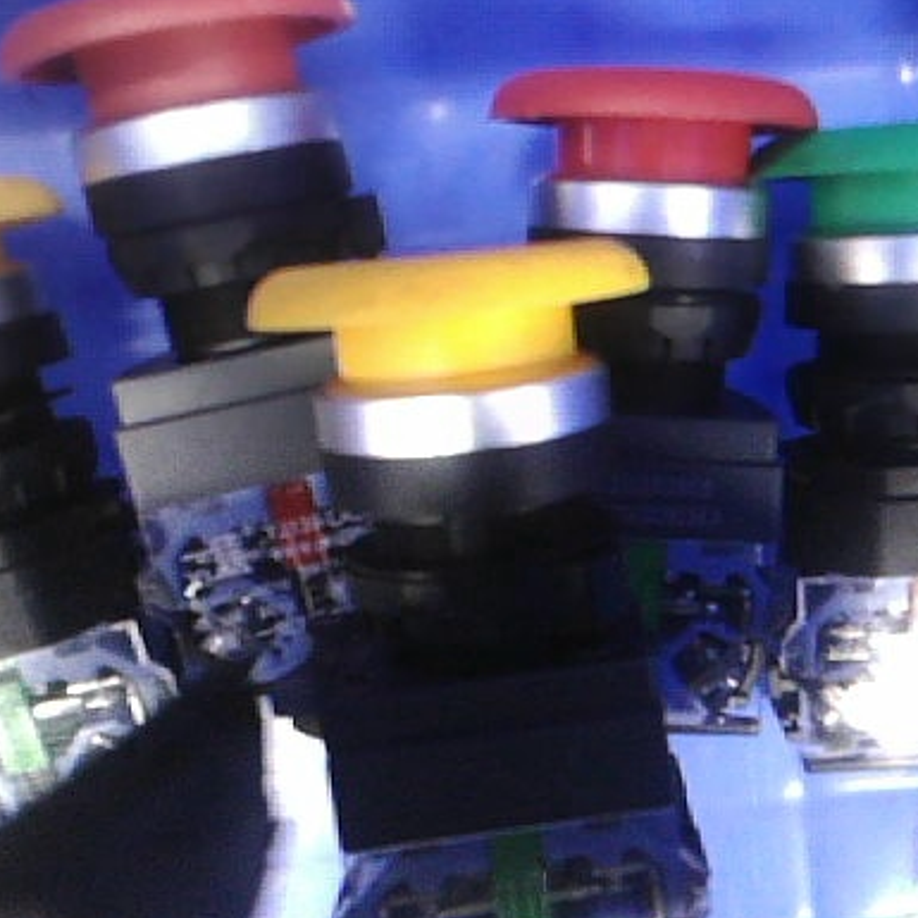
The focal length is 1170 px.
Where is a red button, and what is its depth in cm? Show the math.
Position in the image: (187, 39)
Edge pixels: (1, 73), (353, 10)
Size in the image = √((353 - 1)² + (73 - 10)²) = 358 px
Physical size ≈ 3.8 cm
Depth = focal length × physical size / size in the image = 1170 × 3.8 / 358 = 12.4 cm
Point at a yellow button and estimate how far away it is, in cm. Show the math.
Position in the image: (466, 313)
Edge pixels: (444, 257), (456, 378)
Size in the image = √((456 - 444)² + (378 - 257)²) = 122 px
Physical size ≈ 1.1 cm
Depth = focal length × physical size / size in the image = 1170 × 1.1 / 122 = 10.5 cm
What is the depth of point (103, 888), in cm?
8.3
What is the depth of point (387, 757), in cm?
11.3
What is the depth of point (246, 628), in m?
0.129
